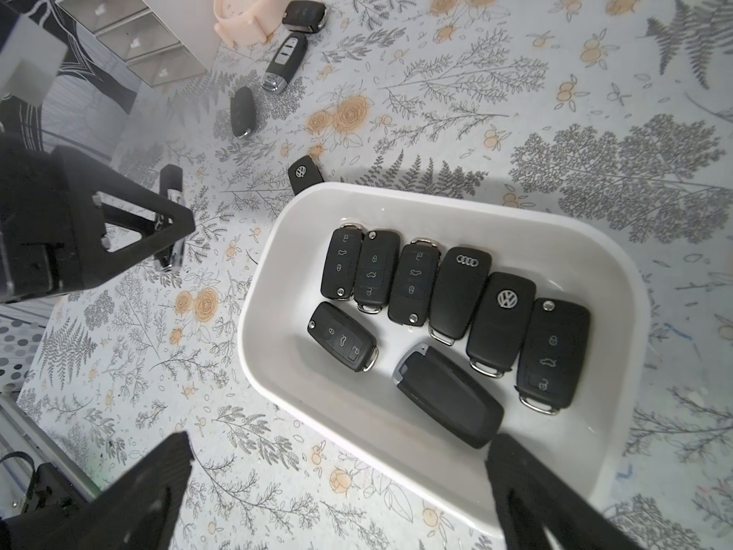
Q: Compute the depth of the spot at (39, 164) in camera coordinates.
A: That's 12.4 cm.
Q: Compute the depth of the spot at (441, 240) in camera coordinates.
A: That's 26.2 cm.
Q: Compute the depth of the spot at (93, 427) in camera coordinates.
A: That's 37.3 cm.
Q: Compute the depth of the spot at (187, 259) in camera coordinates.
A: That's 38.6 cm.
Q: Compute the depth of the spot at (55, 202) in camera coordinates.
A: That's 12.9 cm.
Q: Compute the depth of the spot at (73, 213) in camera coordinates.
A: That's 13.5 cm.
